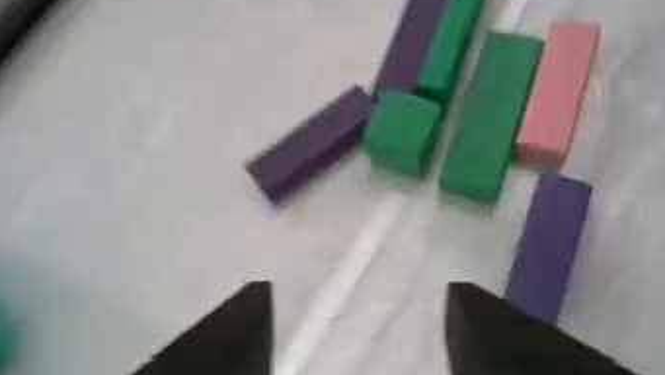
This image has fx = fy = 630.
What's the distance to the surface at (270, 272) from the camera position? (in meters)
The camera is 0.327 meters from the surface at (270, 272).
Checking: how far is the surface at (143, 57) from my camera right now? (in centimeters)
39.3 centimeters from the camera.
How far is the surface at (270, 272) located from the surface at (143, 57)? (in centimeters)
I'd say 16.7 centimeters.
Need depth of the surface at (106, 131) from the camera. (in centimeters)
Maybe 37.6 centimeters.
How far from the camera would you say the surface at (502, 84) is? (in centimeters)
About 32.6 centimeters.
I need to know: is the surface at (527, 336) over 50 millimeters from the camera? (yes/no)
yes
